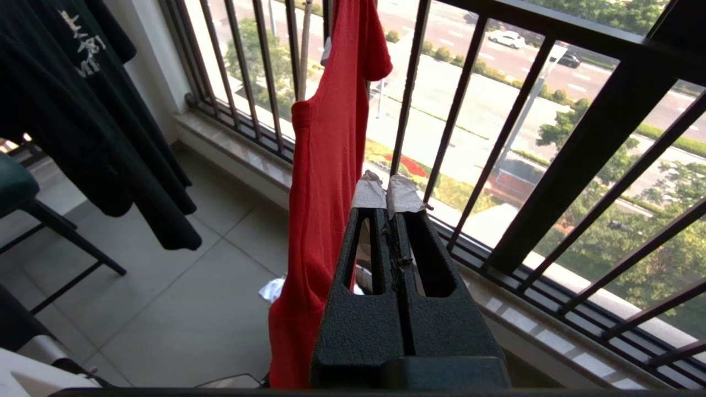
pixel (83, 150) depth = 63 centimeters
